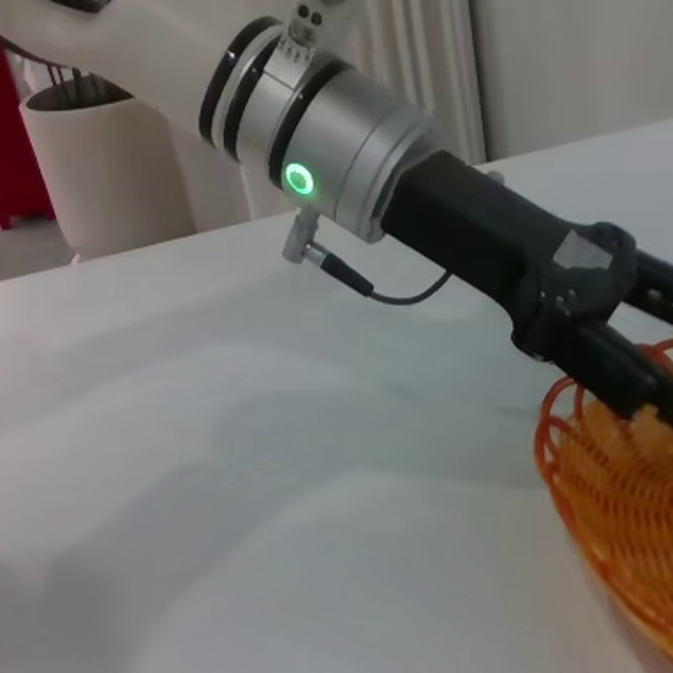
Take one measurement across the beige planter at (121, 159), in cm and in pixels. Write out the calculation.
Actual size ≈ 24.2 cm
Endpoints: (46, 181), (172, 146)
Size in pixels = √((172 - 46)² + (181 - 146)²) = 131 px
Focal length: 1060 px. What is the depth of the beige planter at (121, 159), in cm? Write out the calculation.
Depth = focal length × actual size / size in pixels = 1060 × 24.2 / 131 = 195.8 cm
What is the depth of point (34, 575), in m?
0.445
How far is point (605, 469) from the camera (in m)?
0.429
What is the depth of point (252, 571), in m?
0.424
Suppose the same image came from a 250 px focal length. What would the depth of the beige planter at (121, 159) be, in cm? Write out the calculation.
Depth = focal length × actual size / size in pixels = 250 × 24.2 / 131 = 46.2 cm
